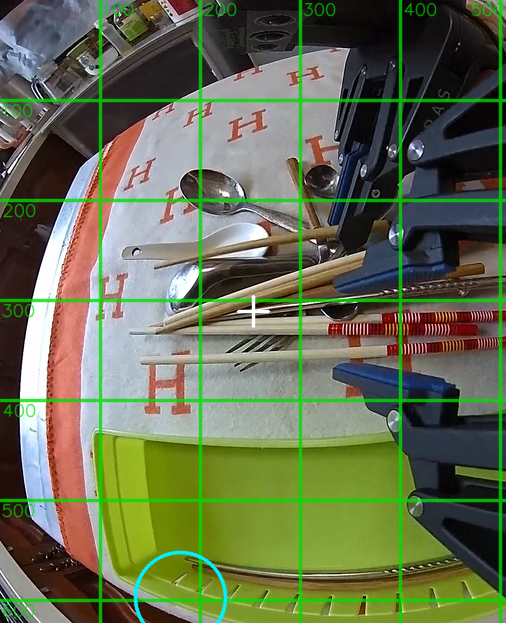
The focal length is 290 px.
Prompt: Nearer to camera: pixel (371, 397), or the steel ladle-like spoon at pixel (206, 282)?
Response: pixel (371, 397)

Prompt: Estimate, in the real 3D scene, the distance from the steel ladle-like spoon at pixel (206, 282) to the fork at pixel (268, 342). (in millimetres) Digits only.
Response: 56

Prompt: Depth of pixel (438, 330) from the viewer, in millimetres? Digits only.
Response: 133

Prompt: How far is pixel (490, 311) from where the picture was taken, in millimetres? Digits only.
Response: 123

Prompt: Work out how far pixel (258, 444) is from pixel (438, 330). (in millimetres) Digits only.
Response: 113

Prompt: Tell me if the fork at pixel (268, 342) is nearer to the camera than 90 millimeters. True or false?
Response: false

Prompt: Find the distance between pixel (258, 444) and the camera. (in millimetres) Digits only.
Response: 114

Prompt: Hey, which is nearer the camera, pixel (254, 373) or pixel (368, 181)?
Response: pixel (368, 181)

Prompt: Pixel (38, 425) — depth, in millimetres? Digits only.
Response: 272

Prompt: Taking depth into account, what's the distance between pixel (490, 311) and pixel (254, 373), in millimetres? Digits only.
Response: 151

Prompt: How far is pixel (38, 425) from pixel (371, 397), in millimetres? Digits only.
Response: 389

